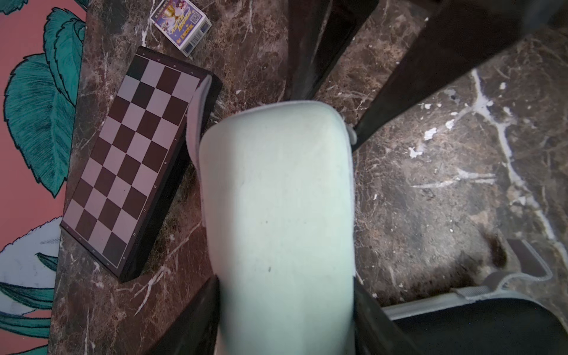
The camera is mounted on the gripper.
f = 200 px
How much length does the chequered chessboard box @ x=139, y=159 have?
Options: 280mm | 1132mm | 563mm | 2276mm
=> 280mm
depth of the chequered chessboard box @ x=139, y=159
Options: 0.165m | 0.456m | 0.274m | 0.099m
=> 0.274m
